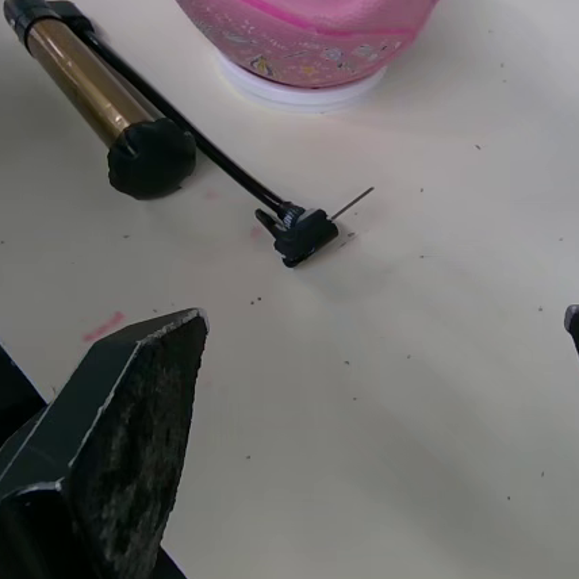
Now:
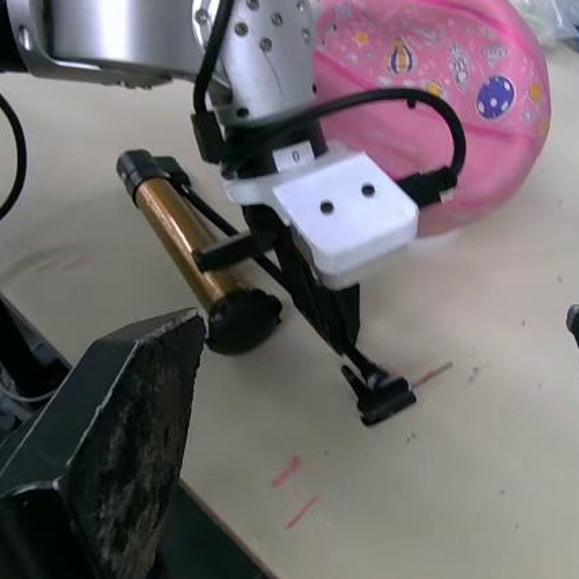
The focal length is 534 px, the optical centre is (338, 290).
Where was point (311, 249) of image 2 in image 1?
moved
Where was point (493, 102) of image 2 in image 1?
out of view
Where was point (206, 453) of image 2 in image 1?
[22, 302]
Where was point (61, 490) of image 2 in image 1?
on the gripper
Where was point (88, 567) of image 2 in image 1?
on the gripper
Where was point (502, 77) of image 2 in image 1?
out of view
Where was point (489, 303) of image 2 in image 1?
[382, 166]
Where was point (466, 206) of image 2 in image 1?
[345, 41]
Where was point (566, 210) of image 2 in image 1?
[503, 73]
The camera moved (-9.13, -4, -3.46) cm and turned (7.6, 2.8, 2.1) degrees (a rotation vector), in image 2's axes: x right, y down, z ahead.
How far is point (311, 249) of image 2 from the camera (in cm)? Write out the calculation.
Match in image 1: it moved, so can't triangulate
Estimated depth ≈ 21.7 cm
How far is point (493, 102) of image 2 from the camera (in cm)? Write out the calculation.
Match in image 1: out of view, so can't triangulate
Estimated depth ≈ 31.0 cm
